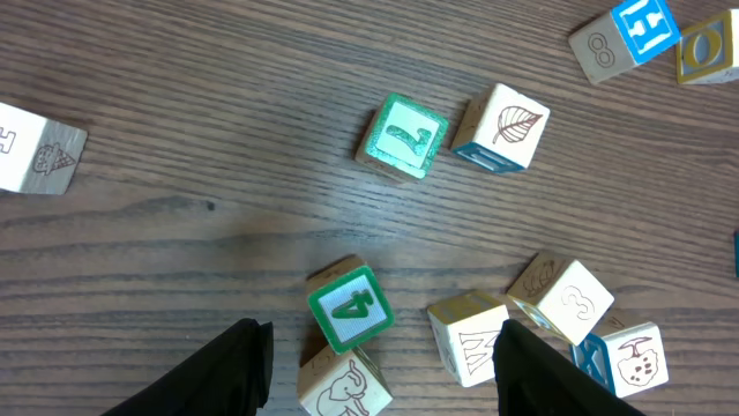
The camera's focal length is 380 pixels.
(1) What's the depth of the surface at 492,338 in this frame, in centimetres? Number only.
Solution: 17.0
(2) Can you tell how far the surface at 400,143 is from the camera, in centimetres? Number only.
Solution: 16.2
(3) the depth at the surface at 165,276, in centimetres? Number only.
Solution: 17.6
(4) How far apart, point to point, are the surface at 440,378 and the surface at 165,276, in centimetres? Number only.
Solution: 14.7
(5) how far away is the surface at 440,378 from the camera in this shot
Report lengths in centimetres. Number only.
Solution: 19.8
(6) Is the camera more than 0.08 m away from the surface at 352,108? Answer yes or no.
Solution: Yes
